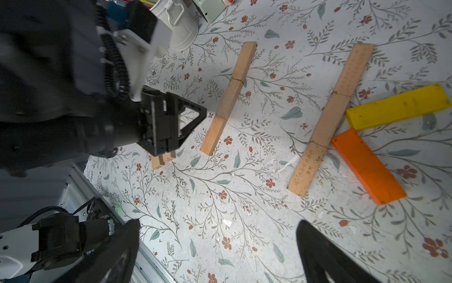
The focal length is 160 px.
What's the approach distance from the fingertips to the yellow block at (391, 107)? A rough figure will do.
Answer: 14 centimeters.
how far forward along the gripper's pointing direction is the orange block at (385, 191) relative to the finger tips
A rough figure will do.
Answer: 8 centimeters.
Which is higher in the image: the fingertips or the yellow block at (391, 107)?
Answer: The yellow block at (391, 107).
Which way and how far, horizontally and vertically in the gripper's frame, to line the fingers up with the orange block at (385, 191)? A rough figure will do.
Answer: Right 20 centimeters, then down 5 centimeters.
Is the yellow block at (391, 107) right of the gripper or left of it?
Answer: Right.
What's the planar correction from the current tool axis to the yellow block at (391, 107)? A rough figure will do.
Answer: Right 22 centimeters, then up 3 centimeters.
